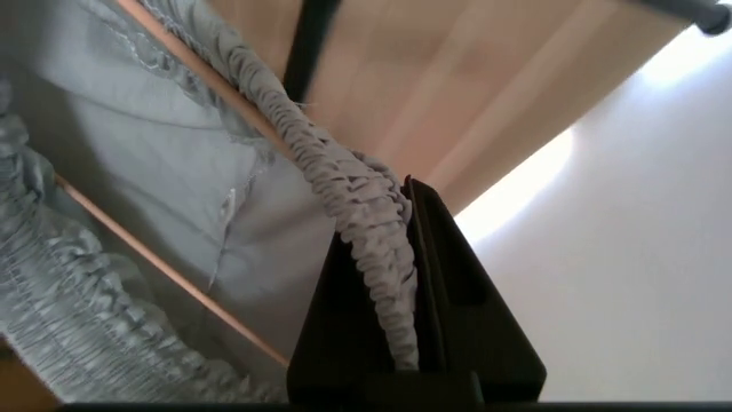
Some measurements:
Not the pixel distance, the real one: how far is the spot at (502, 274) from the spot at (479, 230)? 14.4 cm.
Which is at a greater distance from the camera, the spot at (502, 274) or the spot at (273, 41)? The spot at (502, 274).
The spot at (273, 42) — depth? 66.1 cm.
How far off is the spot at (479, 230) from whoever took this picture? 113.8 cm.
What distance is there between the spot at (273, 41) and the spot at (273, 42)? 0.2 cm.
